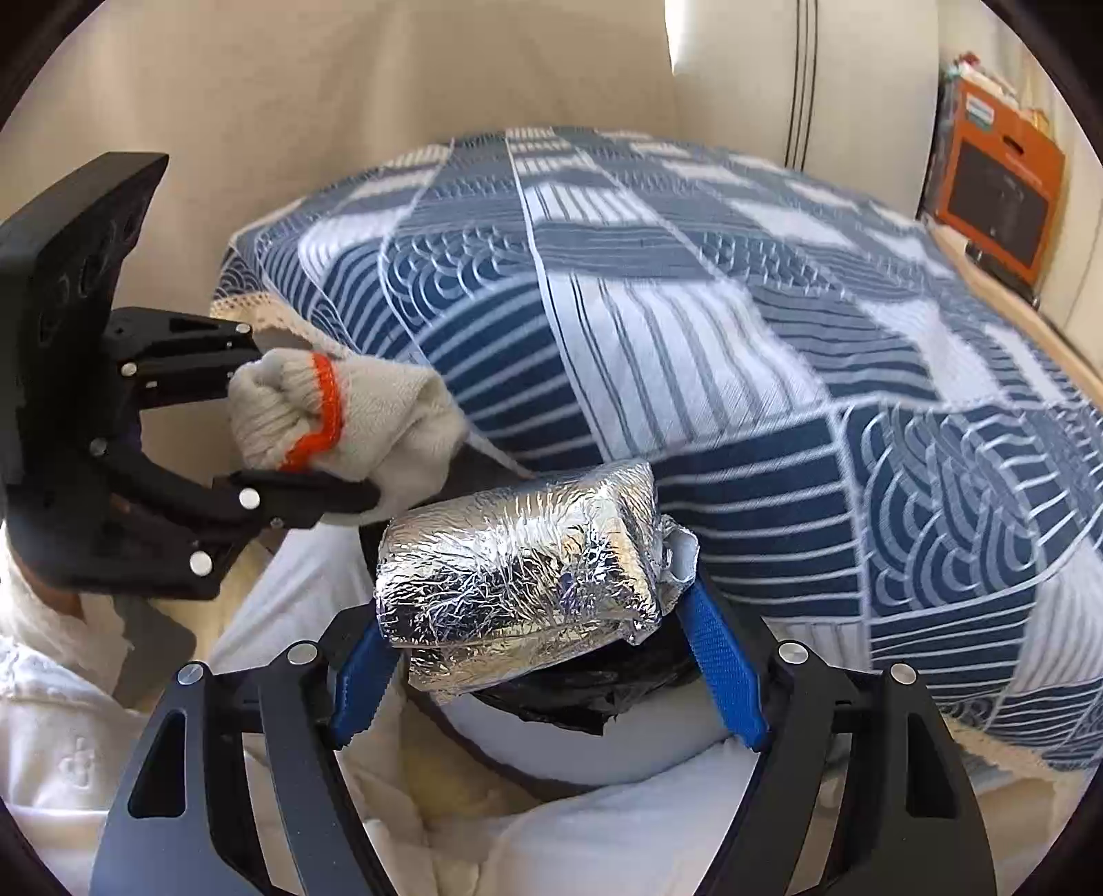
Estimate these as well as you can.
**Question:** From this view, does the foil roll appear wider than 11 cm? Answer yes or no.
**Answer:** no

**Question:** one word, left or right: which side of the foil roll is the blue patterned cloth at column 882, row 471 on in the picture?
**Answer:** right

